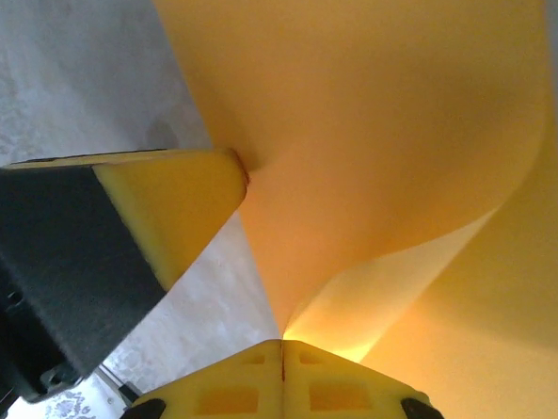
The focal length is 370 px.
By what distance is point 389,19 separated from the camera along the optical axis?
74 millimetres

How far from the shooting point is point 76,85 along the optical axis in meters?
0.19

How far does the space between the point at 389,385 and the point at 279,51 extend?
0.265 feet

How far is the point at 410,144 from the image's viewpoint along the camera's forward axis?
82mm

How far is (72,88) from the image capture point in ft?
0.65

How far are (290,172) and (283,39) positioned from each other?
0.119ft

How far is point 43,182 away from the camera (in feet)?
0.28

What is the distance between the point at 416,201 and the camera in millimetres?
86

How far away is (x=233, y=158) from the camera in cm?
11.5

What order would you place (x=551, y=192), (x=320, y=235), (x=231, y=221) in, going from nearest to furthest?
(x=551, y=192) → (x=320, y=235) → (x=231, y=221)

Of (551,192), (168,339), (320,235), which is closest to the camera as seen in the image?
(551,192)

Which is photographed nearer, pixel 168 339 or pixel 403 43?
pixel 403 43

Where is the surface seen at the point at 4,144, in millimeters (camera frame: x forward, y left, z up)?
(380, 284, 67)

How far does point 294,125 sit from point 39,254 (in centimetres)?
7.2

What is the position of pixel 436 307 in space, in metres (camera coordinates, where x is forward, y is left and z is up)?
(0.095, -0.041, -0.025)

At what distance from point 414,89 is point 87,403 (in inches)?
31.90

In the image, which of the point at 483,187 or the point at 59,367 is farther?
the point at 59,367

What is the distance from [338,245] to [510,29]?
0.07m

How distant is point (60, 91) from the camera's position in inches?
8.28

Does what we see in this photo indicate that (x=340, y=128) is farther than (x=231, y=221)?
No

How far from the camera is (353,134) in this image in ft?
0.30

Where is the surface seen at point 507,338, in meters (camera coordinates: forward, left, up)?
(0.085, -0.053, -0.030)

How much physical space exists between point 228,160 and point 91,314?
5.6cm
